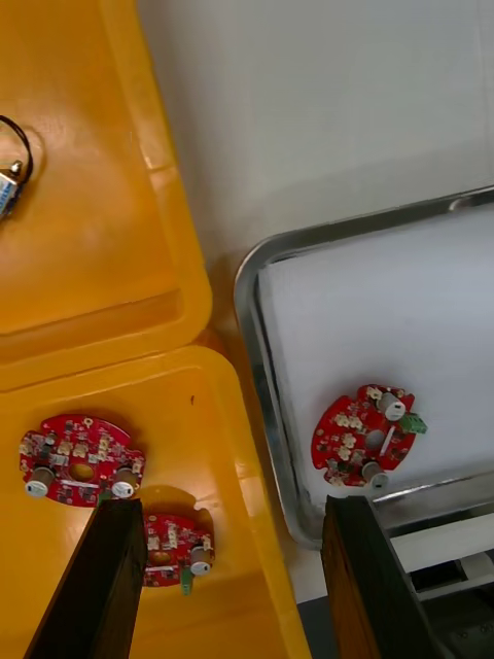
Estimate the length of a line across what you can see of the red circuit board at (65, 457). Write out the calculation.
Real size ≈ 9.2 cm
Edge pixels: (19, 448), (142, 473)
Size in pixels = √((142 - 19)² + (473 - 448)²) = 126 px
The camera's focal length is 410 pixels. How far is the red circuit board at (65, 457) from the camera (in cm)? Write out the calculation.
Distance from the camera = focal length × real size / size in pixels = 410 × 9.2 / 126 = 29.9 cm
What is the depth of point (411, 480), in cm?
34.5
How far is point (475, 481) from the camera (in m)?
0.341
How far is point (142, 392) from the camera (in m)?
0.304
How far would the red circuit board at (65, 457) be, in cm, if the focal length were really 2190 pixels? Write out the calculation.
Distance from the camera = focal length × real size / size in pixels = 2190 × 9.2 / 126 = 159.9 cm
